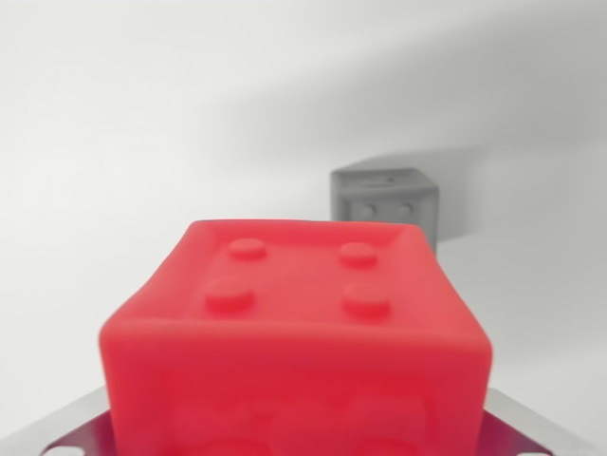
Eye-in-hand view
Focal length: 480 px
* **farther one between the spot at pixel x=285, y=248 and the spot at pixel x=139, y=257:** The spot at pixel x=139, y=257.
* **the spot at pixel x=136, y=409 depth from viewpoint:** 7.2 cm.
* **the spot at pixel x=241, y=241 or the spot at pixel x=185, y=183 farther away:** The spot at pixel x=185, y=183.
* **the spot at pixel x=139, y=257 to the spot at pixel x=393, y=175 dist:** 17.1 cm.
